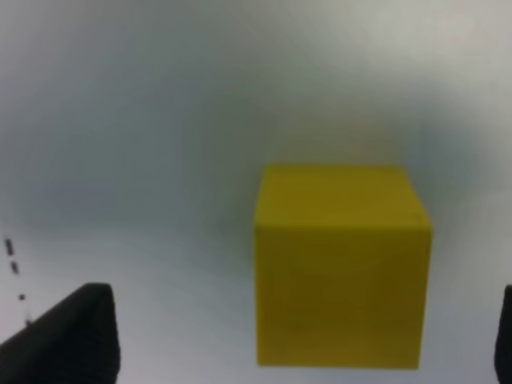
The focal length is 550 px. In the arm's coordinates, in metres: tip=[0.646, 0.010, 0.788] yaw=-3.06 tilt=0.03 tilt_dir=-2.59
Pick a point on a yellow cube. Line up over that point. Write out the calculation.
Yellow cube: pixel (343, 236)
Where the gripper would land: (310, 303)
Offset right in the image ~ 0.007 m
Offset up in the image ~ 0.016 m
Image right, in the arm's axes = (cos(yaw), sin(yaw)) = (cos(-3.06), sin(-3.06)) = (-0.997, -0.082)
Image up, in the arm's axes = (-sin(yaw), cos(yaw)) = (0.082, -0.997)
Move = offset right * image right + offset up * image up = 0.007 * (-0.997, -0.082) + 0.016 * (0.082, -0.997) = (-0.006, -0.017) m
Target = tip + move = (0.646, 0.010) + (-0.006, -0.017) = (0.640, -0.007) m
Length of the move = sqrt((-0.006)**2 + (-0.017)**2) = 0.018 m
Lined up before the move (within 0.02 m)? 0.018 < 0.02, so yes
